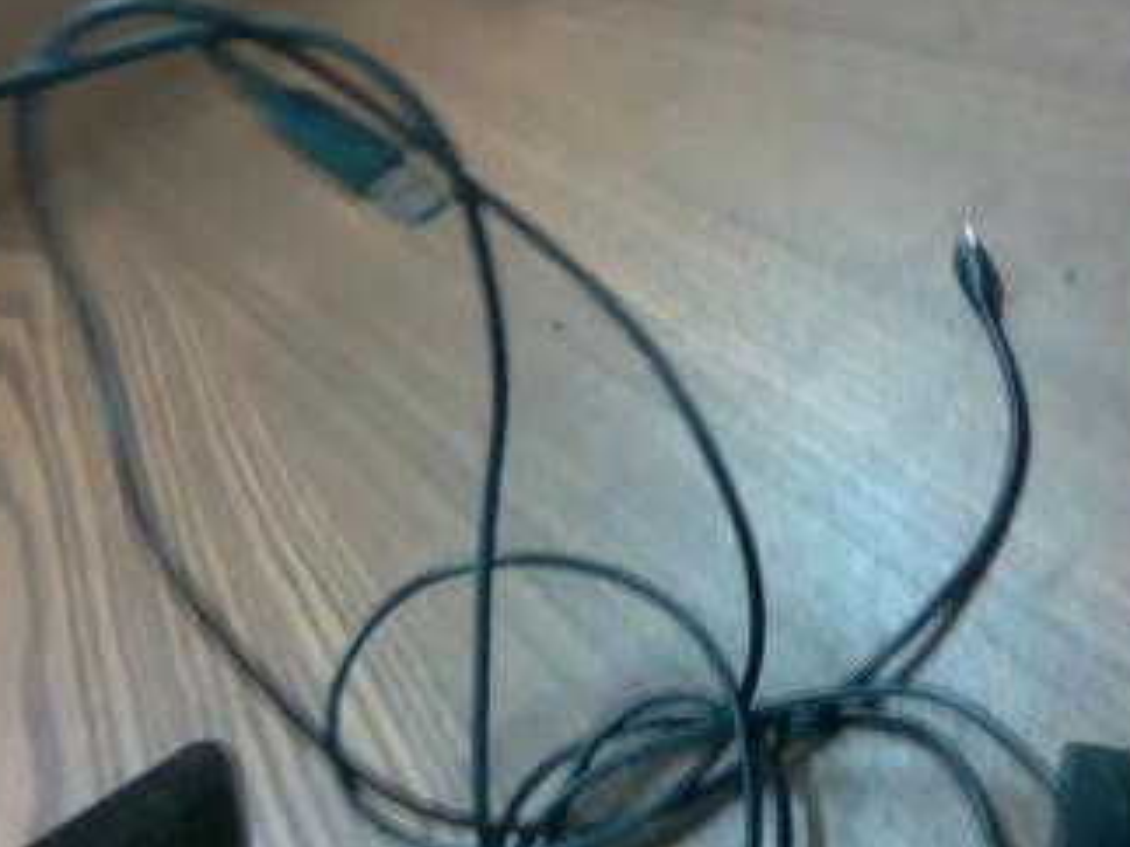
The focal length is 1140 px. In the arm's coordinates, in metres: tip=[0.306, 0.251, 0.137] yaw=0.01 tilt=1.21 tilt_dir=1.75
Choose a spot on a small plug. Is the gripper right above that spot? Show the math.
Small plug: at (970, 260)
Going straight down, the gripper lands: below the picture
Gap right in the picture: about 0.028 m
Gap up in the picture: about 0.210 m
Picture right, in the arm's axes = (cos(yaw), sin(yaw)) = (cos(0.01), sin(0.01)) = (1.000, 0.010)
Picture up, in the arm's axes = (-sin(yaw), cos(yaw)) = (-0.010, 1.000)
Move = gap right * picture right + gap up * picture up = 0.028 * (1.000, 0.010) + 0.210 * (-0.010, 1.000) = (0.026, 0.210) m
Target = tip + move = (0.306, 0.251) + (0.026, 0.210) = (0.332, 0.461) m
Length of the move = sqrt(0.026^2 + 0.210^2) = 0.212 m
Lined up (within 0.02 m)? 0.212 >= 0.02, so no
